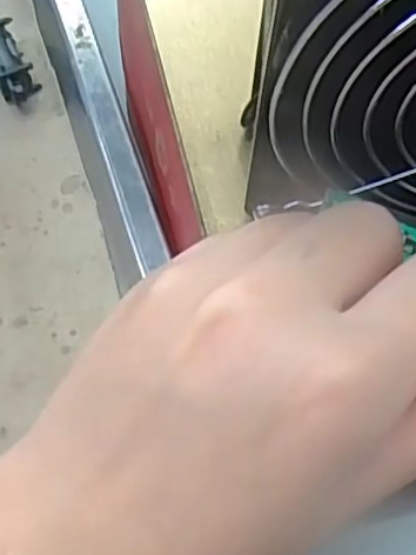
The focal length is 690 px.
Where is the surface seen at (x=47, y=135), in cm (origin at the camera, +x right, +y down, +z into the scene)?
(-6.4, -5.6, 28.4)

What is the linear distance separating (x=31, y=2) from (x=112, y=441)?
8.90 inches

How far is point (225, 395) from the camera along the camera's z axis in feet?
0.410

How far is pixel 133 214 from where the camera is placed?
252mm

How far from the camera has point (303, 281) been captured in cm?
13.4

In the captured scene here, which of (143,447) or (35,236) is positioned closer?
(143,447)

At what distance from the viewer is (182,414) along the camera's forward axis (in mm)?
129

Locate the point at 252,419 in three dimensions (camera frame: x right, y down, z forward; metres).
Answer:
(0.008, 0.026, 0.124)

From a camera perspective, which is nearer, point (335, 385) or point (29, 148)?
point (335, 385)

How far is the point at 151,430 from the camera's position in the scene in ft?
0.432

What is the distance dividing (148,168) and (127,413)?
0.449 ft

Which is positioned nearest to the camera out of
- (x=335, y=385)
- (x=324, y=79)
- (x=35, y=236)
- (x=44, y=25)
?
(x=335, y=385)

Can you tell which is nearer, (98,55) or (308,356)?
(308,356)

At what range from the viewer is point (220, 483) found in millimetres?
128

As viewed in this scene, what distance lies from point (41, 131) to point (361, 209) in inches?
6.72

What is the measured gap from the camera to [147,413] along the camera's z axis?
0.132 m

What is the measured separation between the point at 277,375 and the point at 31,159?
0.624 feet

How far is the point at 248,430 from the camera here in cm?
12.4

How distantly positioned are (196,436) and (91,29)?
20.2cm

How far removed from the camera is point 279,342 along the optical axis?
0.123 m

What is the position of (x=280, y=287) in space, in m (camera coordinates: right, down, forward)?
(0.014, 0.002, 0.131)

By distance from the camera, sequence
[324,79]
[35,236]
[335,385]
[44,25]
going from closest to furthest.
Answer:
1. [335,385]
2. [324,79]
3. [35,236]
4. [44,25]

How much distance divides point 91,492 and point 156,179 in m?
0.140
